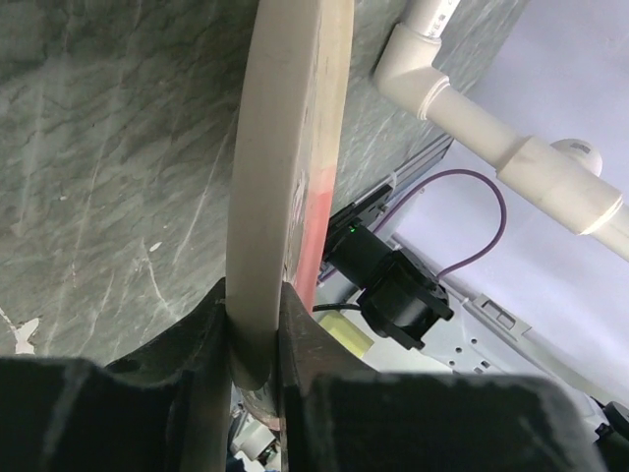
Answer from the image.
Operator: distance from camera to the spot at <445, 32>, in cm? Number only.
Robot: 37.9
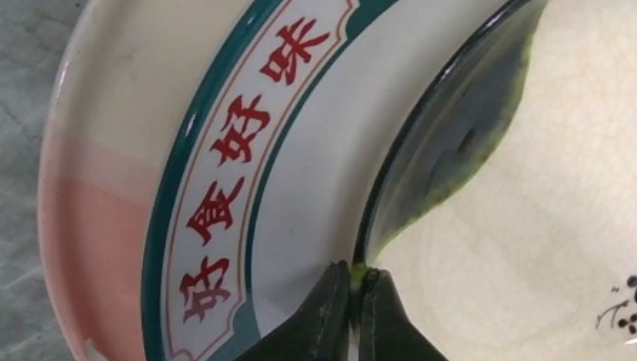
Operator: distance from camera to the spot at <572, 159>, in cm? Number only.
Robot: 16.5
